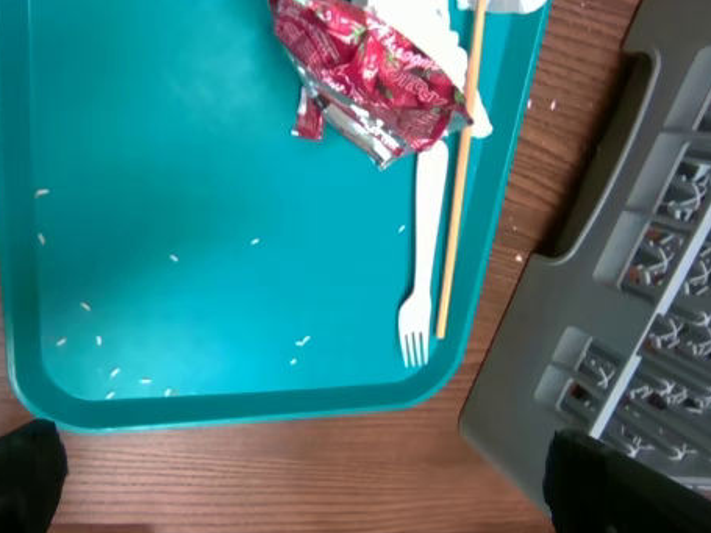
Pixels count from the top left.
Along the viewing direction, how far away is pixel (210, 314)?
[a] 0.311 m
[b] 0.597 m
a
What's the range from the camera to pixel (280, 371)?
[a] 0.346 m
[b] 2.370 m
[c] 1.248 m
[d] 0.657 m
a
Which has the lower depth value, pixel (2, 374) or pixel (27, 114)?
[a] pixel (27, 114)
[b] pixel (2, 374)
a
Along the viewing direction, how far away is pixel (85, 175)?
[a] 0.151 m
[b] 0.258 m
b
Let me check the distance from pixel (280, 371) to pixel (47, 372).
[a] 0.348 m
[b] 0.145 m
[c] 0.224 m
b
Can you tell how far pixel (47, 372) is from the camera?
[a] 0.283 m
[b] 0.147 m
a
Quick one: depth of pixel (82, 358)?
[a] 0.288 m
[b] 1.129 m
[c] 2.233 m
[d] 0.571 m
a
